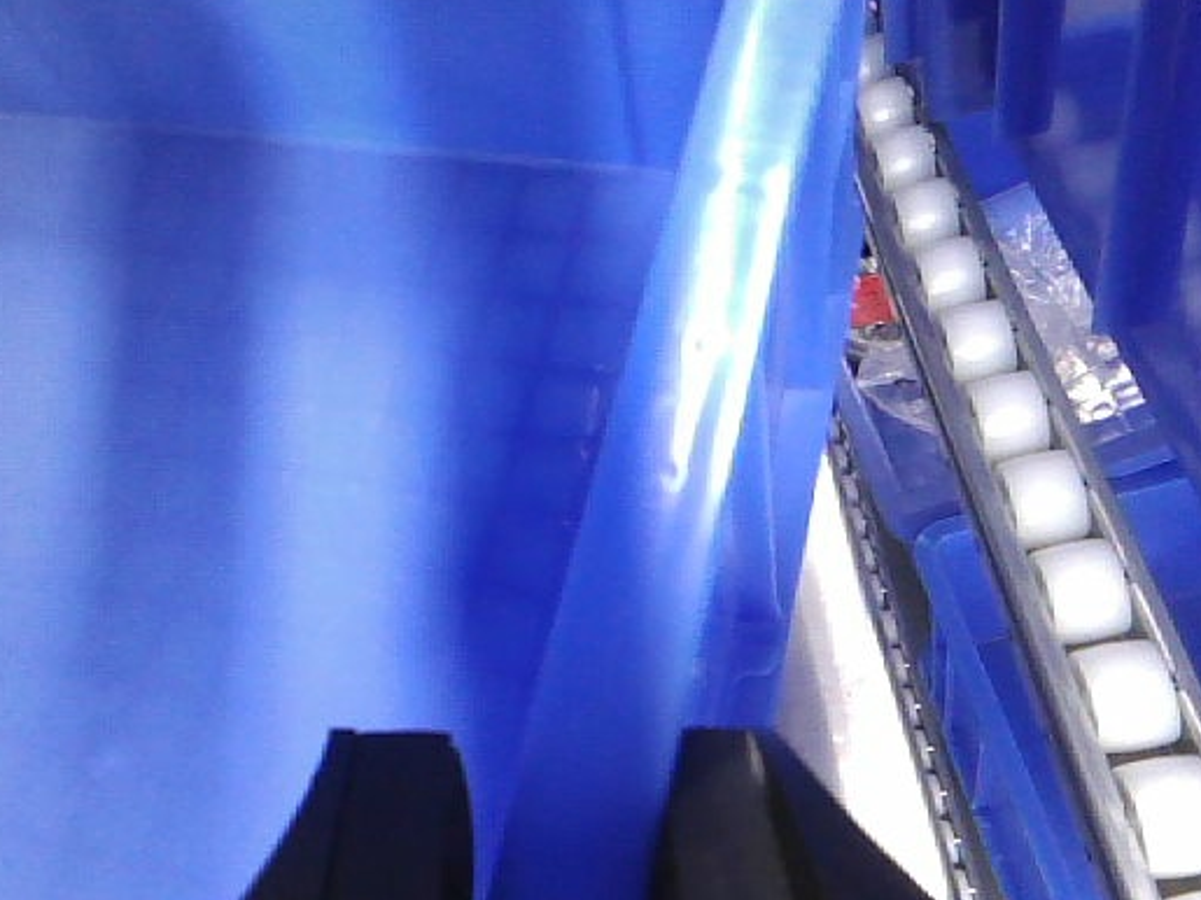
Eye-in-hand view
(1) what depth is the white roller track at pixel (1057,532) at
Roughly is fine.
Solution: 37cm, roughly.
